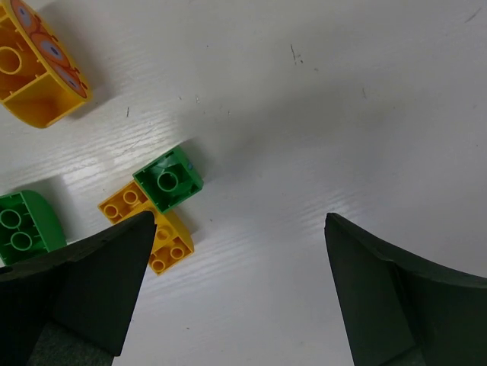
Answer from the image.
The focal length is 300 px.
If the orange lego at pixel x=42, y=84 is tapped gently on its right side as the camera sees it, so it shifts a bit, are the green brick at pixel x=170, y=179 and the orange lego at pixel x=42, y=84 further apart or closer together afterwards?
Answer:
further apart
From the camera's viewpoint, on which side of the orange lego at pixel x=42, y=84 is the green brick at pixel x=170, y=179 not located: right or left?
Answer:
left
